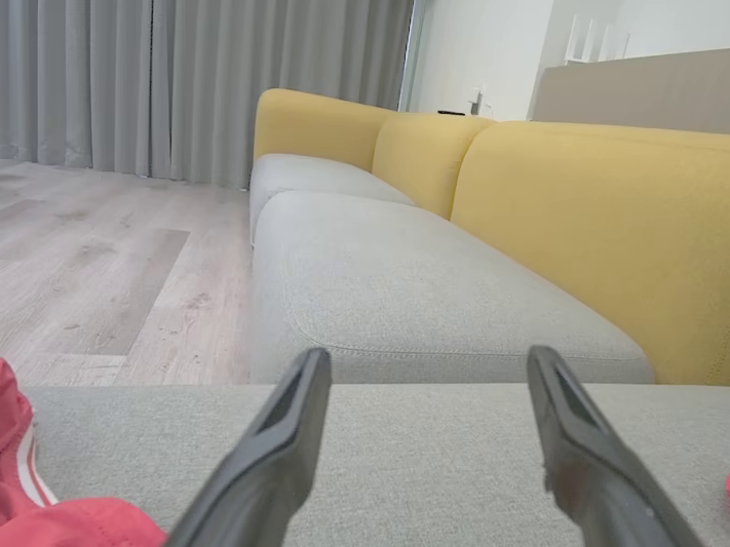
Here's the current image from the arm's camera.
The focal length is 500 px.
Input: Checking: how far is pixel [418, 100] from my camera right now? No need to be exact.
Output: 316 cm
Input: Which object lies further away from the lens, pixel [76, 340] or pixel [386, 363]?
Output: pixel [76, 340]
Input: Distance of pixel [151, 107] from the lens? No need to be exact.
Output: 332 cm
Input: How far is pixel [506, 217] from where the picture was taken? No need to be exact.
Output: 129 cm
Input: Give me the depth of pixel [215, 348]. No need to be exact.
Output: 124 cm
